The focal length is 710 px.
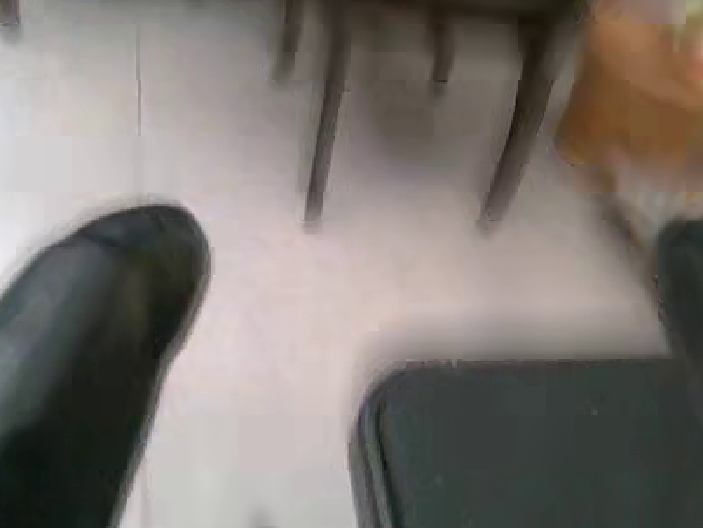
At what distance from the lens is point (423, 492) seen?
461 millimetres

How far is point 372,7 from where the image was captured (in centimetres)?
90.8

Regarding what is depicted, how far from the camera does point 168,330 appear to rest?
3.49 inches

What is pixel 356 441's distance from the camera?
0.498 m

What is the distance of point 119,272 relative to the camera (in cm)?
7.4

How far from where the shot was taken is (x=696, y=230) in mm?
93

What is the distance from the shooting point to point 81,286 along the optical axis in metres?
0.070

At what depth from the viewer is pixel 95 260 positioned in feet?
0.242
